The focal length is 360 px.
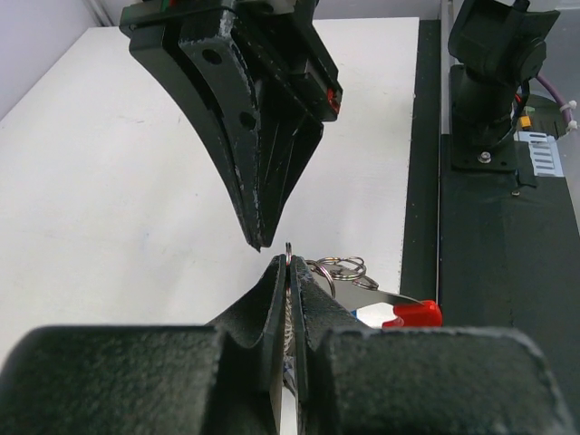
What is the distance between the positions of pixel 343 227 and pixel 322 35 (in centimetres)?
39.9

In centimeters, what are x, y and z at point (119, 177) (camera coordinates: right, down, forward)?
(-24.3, -6.5, 49.7)

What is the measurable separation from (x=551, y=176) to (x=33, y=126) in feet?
2.51

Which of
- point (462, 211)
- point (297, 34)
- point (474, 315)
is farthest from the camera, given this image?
point (462, 211)

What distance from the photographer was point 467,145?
1.404 feet

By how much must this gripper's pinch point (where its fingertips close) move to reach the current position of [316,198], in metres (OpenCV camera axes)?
(0.031, -0.047, 0.278)

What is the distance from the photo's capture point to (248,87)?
14.8cm

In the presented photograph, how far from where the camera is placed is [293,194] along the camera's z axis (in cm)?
43.6

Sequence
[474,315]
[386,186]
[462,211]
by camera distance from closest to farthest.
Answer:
[474,315]
[462,211]
[386,186]

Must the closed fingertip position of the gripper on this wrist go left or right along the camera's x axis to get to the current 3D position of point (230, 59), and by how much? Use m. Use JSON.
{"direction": "left", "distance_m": 0.022}

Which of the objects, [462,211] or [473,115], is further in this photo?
[473,115]

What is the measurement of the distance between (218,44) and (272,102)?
0.05 m

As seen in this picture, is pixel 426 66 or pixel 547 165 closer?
pixel 547 165

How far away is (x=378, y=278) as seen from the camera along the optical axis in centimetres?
36.0

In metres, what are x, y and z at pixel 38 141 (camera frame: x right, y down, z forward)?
(-0.411, -0.132, 0.569)

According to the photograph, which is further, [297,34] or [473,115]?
[473,115]

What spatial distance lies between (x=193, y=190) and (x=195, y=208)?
0.03 meters

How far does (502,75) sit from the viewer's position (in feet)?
1.18

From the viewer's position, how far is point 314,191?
1.421 ft

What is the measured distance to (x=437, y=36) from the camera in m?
0.58

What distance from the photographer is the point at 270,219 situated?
0.666 feet

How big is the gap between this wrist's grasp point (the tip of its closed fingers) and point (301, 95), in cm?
8.8

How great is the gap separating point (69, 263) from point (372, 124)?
16.70 inches

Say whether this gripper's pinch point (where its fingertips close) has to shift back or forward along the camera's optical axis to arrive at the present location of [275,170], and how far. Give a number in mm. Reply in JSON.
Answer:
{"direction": "forward", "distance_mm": 46}

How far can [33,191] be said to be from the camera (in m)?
0.51

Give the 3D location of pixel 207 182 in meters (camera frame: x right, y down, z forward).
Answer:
(-0.112, -0.053, 0.467)

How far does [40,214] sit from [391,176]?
1.536 ft
